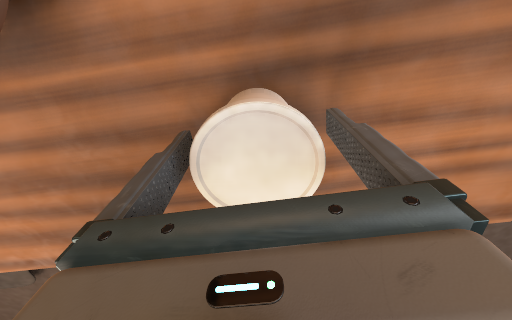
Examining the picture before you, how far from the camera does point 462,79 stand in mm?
207

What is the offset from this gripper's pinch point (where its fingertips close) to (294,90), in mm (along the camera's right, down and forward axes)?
(36, -42, 7)

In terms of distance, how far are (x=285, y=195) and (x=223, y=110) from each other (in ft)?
0.26

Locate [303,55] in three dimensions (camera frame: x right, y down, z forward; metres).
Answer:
(0.044, -0.097, 0.198)

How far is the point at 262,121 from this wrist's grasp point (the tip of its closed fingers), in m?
0.07

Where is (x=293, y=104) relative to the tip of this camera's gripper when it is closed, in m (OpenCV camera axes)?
(0.037, -0.029, 0.013)

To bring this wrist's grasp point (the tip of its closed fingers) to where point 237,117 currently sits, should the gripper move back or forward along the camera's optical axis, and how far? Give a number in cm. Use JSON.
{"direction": "back", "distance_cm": 7.5}

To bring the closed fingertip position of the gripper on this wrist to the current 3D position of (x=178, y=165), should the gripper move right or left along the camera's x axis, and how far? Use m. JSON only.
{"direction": "left", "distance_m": 0.064}

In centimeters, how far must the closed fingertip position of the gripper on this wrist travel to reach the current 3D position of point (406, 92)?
15.3

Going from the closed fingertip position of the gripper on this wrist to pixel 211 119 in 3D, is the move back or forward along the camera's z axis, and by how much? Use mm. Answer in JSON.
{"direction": "back", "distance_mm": 76}

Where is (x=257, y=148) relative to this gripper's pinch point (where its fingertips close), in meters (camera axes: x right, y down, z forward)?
(-0.001, 0.020, -0.064)

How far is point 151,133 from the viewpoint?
237 mm

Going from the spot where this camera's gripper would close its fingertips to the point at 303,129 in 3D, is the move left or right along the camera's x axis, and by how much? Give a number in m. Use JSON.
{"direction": "right", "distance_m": 0.028}

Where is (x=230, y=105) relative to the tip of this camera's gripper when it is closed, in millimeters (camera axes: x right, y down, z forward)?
(-17, -5, -78)

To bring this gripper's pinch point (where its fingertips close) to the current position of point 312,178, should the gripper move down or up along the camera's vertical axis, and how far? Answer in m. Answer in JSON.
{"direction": "down", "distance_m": 0.041}

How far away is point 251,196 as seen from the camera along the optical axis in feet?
0.53

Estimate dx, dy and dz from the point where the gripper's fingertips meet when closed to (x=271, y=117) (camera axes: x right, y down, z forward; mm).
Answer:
(8, 1, -75)

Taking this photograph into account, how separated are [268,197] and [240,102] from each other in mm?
74

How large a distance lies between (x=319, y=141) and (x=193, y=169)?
8.7 cm

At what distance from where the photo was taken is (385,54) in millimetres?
197
